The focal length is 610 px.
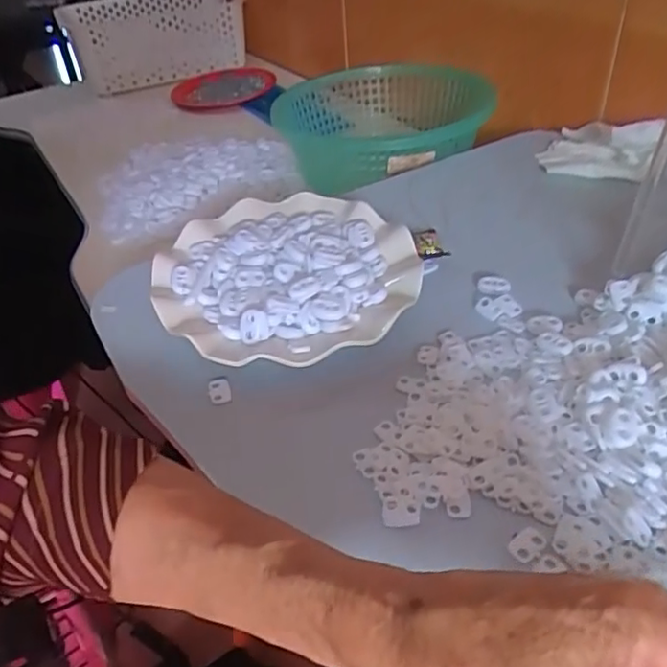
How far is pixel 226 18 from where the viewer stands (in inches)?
38.23

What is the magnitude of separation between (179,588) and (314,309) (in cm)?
19.0

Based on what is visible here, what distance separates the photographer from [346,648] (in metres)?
0.189

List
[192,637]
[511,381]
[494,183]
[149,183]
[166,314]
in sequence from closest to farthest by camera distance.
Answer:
1. [511,381]
2. [166,314]
3. [494,183]
4. [149,183]
5. [192,637]

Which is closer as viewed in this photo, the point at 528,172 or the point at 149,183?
the point at 528,172

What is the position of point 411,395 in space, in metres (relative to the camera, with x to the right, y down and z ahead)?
(0.046, 0.036, 0.357)

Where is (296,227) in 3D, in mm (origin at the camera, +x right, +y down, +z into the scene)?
(-27, -78, 450)

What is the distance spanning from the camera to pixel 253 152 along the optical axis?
72.7cm

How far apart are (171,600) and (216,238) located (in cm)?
27.2

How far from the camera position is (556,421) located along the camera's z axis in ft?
1.067

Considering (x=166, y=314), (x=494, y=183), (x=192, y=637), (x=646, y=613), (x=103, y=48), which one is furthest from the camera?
(x=103, y=48)

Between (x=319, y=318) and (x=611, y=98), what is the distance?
0.389 metres

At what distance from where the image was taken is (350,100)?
0.733 metres

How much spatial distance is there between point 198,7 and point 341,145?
20.86 inches

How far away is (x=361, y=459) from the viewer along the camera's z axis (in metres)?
0.325

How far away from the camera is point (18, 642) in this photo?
76.1 cm

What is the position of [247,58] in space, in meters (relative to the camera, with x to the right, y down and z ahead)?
(-0.158, -0.504, 1.121)

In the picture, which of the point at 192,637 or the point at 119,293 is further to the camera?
the point at 192,637

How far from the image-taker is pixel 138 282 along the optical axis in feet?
1.393

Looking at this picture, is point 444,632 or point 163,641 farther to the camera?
point 163,641

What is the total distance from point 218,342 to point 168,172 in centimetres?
39.6

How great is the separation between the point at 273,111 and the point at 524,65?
0.361 metres

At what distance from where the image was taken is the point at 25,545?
0.852 feet
